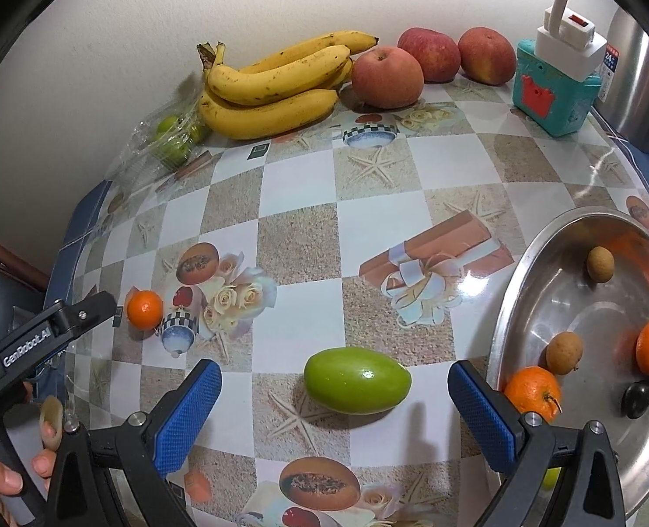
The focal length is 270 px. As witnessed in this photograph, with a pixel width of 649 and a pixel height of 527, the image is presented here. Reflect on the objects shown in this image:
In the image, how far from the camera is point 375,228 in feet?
0.598

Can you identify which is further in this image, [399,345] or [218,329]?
[218,329]

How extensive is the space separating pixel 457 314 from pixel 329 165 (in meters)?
0.154

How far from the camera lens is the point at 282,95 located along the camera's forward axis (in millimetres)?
230

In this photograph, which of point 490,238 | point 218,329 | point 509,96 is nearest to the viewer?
point 490,238

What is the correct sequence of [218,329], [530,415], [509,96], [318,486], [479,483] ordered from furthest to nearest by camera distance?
[509,96] → [218,329] → [318,486] → [479,483] → [530,415]

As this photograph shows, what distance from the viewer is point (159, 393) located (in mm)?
180

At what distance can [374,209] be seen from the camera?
0.618 feet

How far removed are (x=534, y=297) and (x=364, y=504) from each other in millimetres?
162

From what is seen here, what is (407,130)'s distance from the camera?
21.3cm

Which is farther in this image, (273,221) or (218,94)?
(218,94)

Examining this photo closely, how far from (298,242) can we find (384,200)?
0.070 m

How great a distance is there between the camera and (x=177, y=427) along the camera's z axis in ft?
0.213

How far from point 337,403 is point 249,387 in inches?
2.89

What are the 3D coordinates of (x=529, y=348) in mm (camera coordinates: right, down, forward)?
(123, 48, 120)

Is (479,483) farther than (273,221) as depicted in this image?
No

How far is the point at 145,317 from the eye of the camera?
0.188 metres

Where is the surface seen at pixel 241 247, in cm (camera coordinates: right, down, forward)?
(-6.7, -1.3, 21.0)

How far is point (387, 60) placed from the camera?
0.189 metres

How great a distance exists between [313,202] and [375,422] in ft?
0.529

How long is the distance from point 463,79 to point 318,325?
32.5cm

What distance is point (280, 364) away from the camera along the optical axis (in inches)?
6.43

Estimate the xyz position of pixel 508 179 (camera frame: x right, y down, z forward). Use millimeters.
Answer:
(142, -69, 166)
